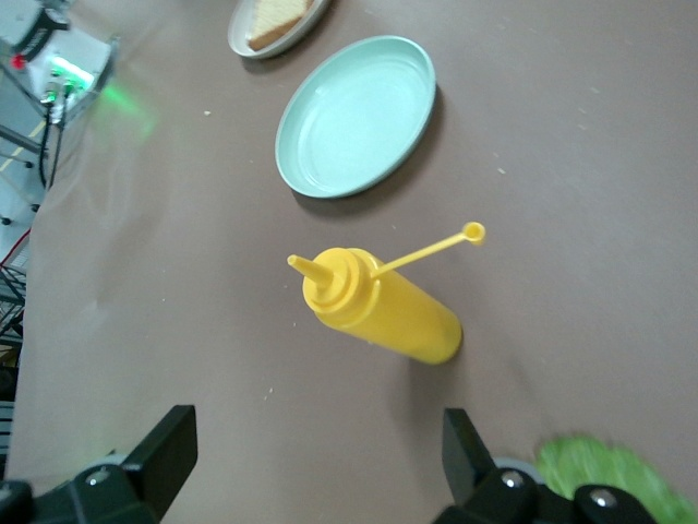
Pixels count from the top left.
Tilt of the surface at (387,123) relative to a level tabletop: 3 deg
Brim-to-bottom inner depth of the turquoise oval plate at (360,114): 2 cm
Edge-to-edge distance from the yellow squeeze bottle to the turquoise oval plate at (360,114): 14 cm
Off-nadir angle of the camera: 39 deg
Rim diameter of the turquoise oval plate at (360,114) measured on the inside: 19 cm
